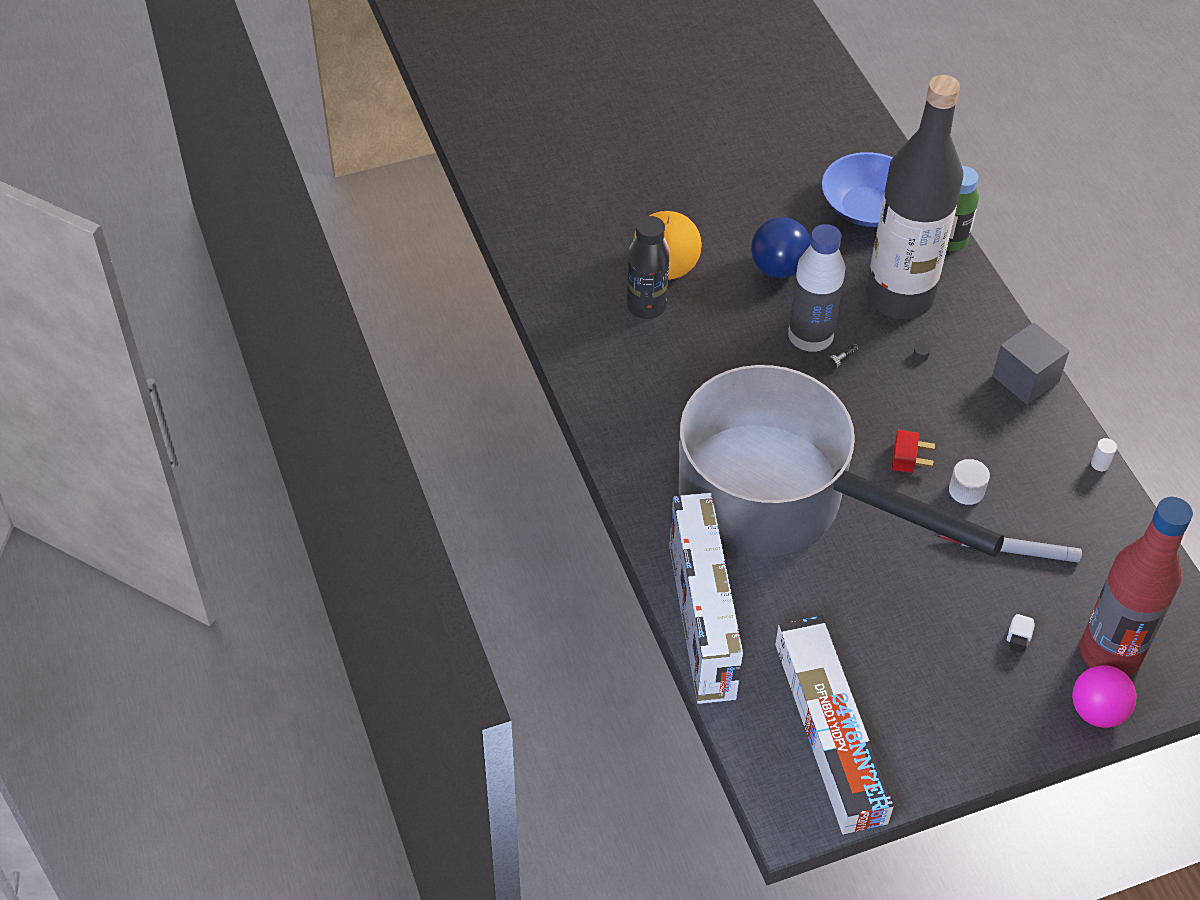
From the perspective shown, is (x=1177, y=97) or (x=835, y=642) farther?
(x=1177, y=97)

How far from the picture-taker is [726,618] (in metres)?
1.661

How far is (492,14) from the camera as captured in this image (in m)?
2.298

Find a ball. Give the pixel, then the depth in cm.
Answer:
(779, 247), 198.2 cm

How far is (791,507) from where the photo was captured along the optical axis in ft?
5.709

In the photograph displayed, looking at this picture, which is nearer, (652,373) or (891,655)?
(891,655)

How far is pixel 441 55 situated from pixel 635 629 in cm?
83.1

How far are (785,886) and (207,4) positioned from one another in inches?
51.20

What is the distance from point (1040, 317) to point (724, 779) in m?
1.467

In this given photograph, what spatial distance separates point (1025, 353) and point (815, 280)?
9.22 inches

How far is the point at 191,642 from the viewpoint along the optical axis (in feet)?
8.296

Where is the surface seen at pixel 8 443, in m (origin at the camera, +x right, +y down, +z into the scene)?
(-0.787, -0.009, 2.432)

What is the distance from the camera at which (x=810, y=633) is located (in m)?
1.709

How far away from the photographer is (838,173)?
2.104 metres

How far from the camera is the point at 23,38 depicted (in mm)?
3285

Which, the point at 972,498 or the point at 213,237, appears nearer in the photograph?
the point at 972,498

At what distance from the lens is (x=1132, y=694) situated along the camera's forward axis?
5.461 feet

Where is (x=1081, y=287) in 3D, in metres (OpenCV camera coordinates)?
(0.777, -0.262, 2.951)

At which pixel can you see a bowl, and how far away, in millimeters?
[857,186], 2115 millimeters
